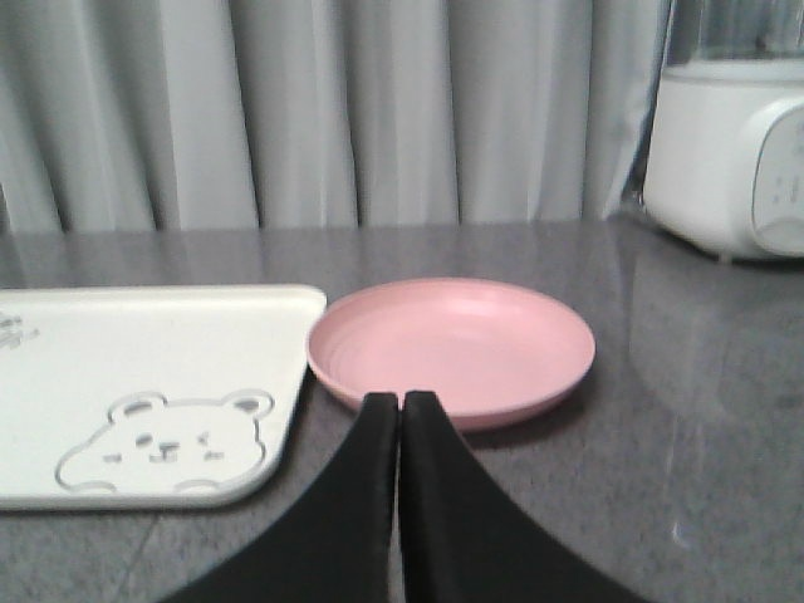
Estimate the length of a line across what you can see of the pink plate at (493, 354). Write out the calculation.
Real size: about 18.7 cm
Opposite edges: (308, 354), (593, 354)
Size in the image = 593 - 308 = 285 px
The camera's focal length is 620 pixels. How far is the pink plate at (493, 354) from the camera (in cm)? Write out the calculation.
Distance from the camera = focal length * real size / size in the image = 620 * 18.7 / 285 = 40.7 cm
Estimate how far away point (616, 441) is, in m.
0.361
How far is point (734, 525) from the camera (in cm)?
29.9
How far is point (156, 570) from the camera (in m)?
0.284
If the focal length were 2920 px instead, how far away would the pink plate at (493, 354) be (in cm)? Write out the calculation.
Distance from the camera = focal length * real size / size in the image = 2920 * 18.7 / 285 = 191.6 cm
